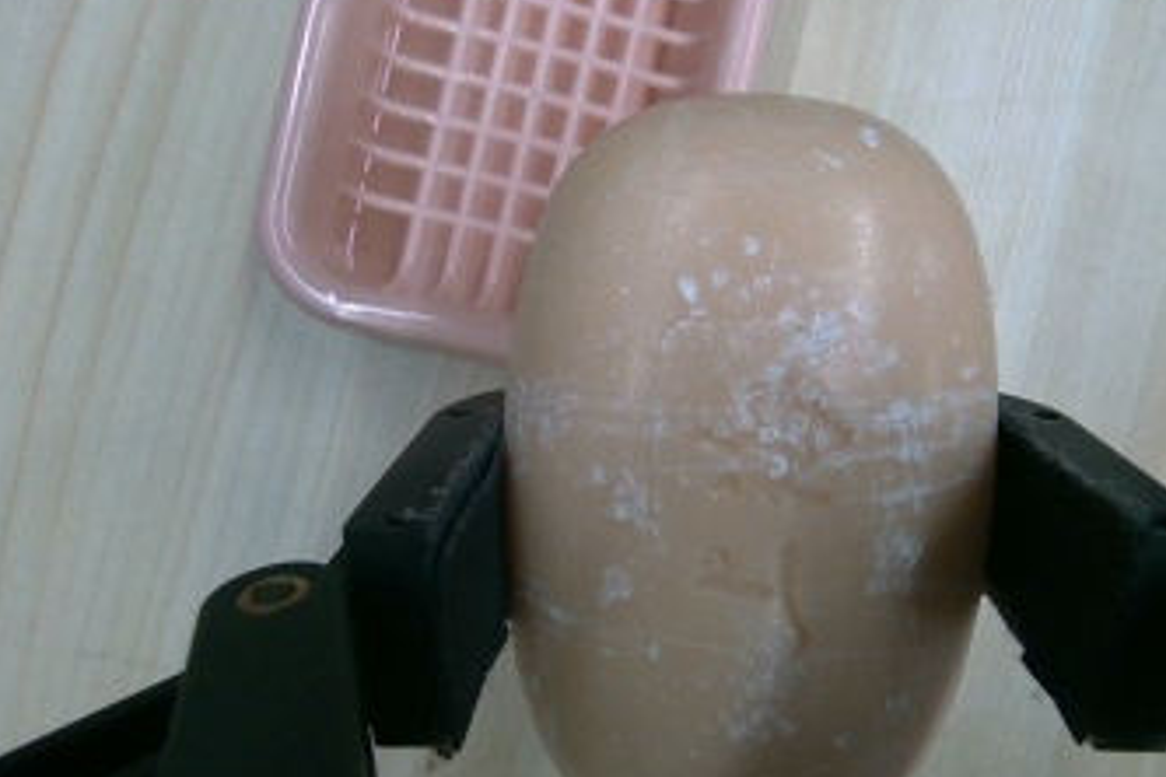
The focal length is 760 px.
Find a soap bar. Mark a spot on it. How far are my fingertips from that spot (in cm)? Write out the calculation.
Where the fingertips would meet: pixel (740, 446), depth ≈ 11.4 cm
Soap bar: pixel (751, 397), depth ≈ 7.2 cm
Forward = object depth - fingertip depth = 7.2 - 11.4 = -4.2 cm
Right of the fingertips ≈ -0.2 cm
Down from the fingertips ≈ -0.7 cm
Distance = √(forward² + right² + down²) = √((-4.2)² + (-0.2)² + (-0.7)²) = 4.3 cm
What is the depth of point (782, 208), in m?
0.073
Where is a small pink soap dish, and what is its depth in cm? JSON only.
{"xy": [460, 71], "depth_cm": 16.5}
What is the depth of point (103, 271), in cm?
16.8
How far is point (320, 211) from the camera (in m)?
0.149
